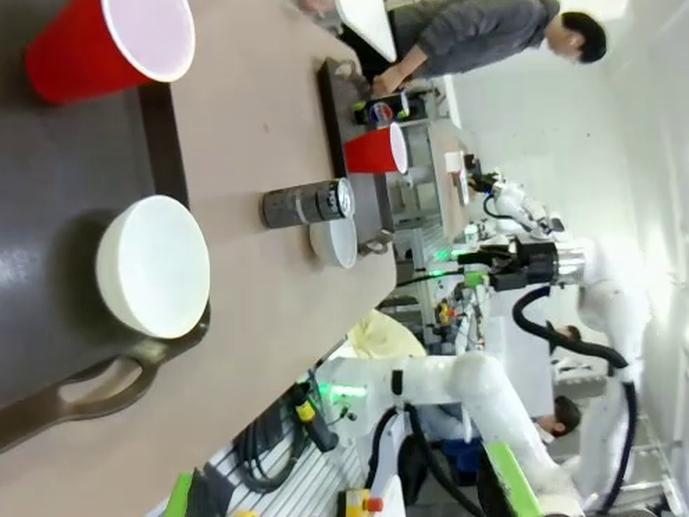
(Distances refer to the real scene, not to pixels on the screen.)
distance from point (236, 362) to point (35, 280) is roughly 28.9 cm
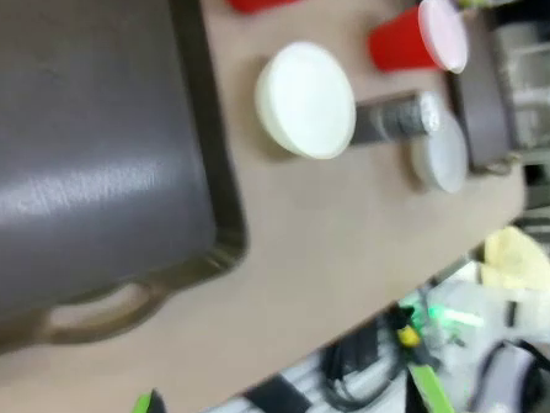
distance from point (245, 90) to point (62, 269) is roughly 24.2 cm
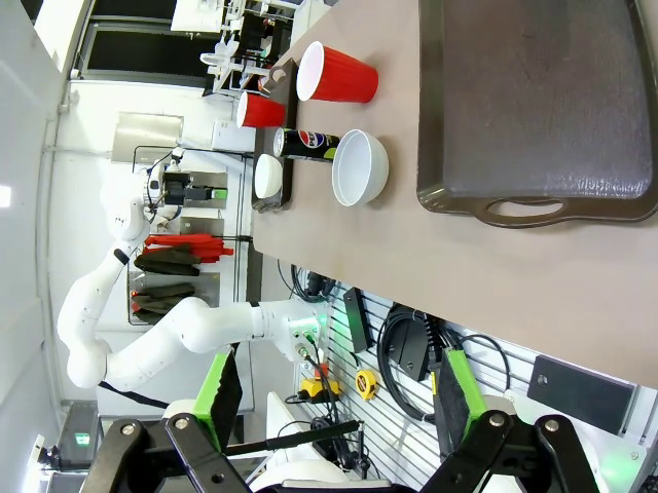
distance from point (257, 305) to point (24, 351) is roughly 300.1 cm
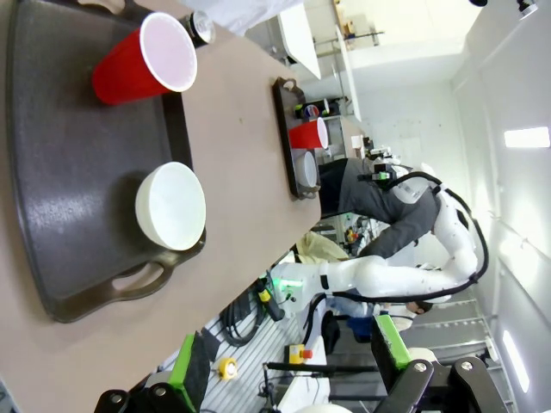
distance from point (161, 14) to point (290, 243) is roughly 71.6 cm
